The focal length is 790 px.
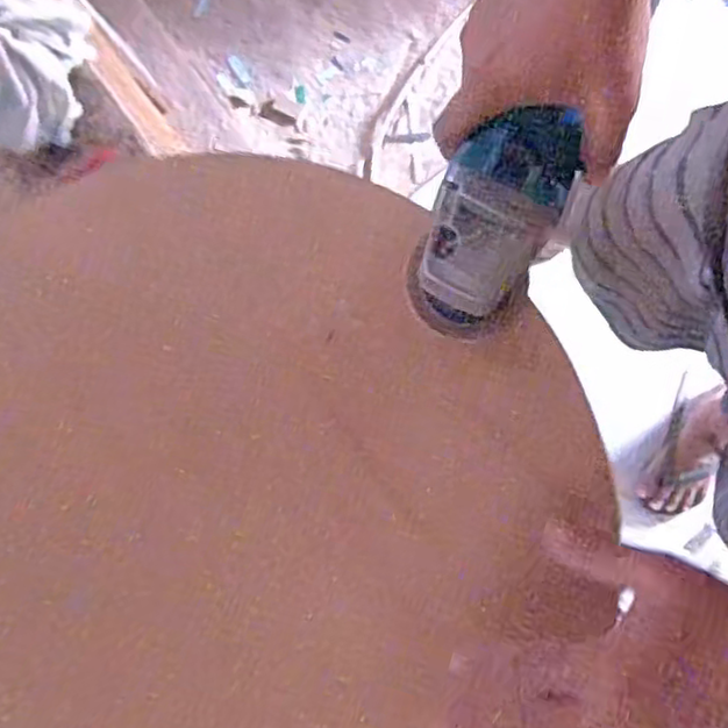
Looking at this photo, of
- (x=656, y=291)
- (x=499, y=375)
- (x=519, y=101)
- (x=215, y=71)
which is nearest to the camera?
(x=519, y=101)

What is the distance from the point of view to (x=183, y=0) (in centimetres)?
141.5

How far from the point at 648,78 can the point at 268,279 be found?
3.649ft

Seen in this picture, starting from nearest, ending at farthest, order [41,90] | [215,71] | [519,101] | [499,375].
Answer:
[519,101], [499,375], [41,90], [215,71]

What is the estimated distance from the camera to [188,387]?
0.564 m

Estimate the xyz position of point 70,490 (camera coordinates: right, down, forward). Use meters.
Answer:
(-0.191, 0.080, 0.572)

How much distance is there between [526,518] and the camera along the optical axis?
1.577ft

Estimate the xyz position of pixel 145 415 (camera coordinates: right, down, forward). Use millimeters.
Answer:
(-144, 32, 568)

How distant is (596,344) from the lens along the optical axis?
130.6 centimetres

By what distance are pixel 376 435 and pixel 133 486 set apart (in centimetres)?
17.0

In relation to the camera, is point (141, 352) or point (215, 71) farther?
point (215, 71)

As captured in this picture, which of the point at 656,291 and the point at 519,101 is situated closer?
the point at 519,101

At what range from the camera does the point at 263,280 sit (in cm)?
54.8

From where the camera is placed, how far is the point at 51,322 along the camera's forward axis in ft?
1.924

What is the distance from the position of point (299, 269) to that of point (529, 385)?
0.173m

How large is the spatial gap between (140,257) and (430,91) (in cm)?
93.7

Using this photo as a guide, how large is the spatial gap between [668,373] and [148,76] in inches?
40.05

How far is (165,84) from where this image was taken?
1.371 metres

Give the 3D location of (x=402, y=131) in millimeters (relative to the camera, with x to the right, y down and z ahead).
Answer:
(73, -412, 1360)

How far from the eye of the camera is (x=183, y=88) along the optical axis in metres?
1.380

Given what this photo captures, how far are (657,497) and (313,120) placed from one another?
2.858ft

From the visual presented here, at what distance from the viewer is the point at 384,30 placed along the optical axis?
1404mm

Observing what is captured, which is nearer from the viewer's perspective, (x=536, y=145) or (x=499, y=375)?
(x=536, y=145)
